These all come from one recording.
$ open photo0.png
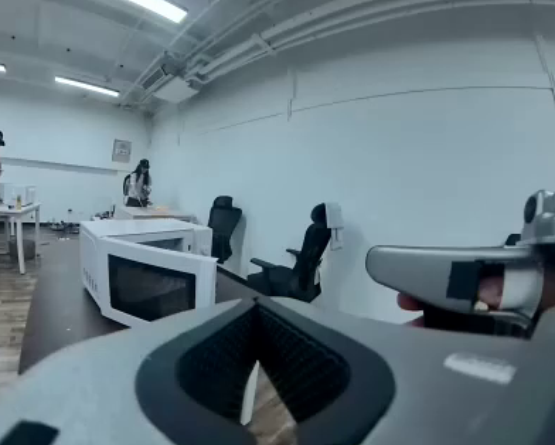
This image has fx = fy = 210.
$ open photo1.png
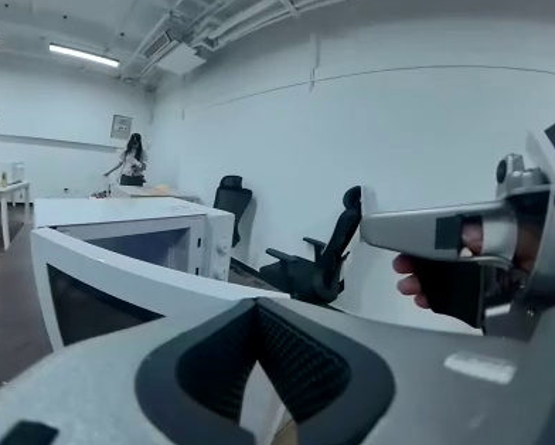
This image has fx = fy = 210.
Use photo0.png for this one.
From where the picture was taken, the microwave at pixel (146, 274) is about 0.5 m away.
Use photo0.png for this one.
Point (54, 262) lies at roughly 0.7 m from the camera.
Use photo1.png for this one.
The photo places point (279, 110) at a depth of 2.1 m.
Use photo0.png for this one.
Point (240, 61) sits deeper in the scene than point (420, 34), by 0.7 m.
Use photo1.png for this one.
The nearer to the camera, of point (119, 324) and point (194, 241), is point (119, 324).
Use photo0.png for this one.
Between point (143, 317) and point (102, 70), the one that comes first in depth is point (143, 317).
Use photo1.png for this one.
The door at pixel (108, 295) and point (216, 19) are 3.1 m apart.
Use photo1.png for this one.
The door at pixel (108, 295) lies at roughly 0.2 m from the camera.
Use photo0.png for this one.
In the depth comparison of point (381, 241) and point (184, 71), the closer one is point (381, 241).
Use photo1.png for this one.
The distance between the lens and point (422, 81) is 1.3 m.
